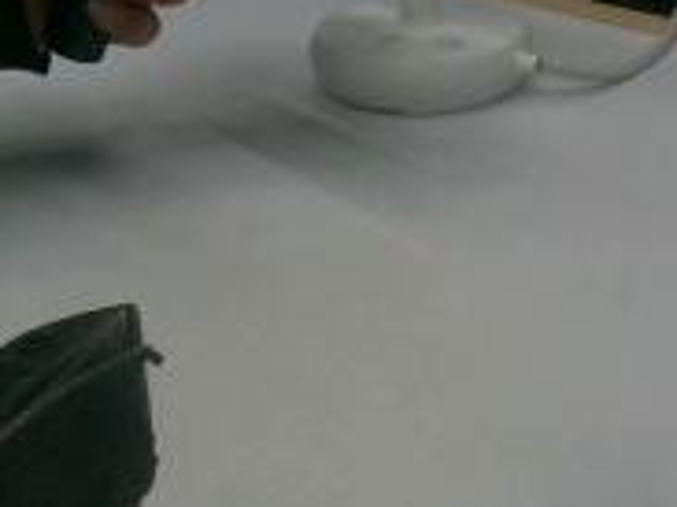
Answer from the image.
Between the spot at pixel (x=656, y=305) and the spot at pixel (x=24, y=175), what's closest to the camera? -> The spot at pixel (x=656, y=305)
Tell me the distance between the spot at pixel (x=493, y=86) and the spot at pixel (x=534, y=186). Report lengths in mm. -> 86 mm
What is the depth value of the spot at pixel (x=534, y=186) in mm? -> 332 mm
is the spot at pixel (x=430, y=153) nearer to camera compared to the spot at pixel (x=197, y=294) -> No
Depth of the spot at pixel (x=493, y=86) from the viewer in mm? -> 398 mm
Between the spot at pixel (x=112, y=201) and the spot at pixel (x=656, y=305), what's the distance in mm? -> 225 mm
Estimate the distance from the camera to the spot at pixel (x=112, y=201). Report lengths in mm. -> 354 mm
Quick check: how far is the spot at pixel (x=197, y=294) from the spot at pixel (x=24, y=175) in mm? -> 141 mm
